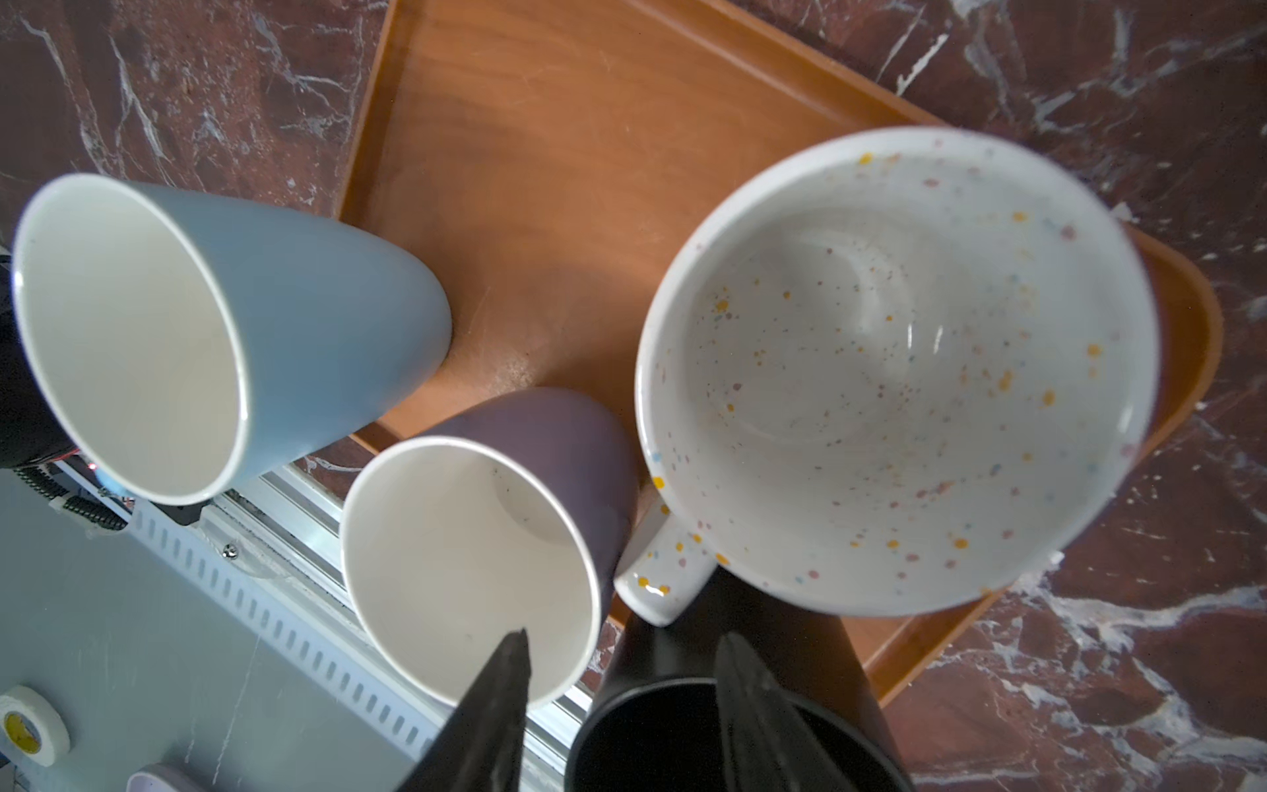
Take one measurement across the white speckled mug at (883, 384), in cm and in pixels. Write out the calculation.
Physical size ~ 8.9 cm
Edge pixels: (874, 131), (893, 614)
Size in pixels = sqrt((893 - 874)**2 + (614 - 131)**2) = 483 px
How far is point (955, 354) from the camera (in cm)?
12.9
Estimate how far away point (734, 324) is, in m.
0.17
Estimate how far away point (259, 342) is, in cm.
11.4
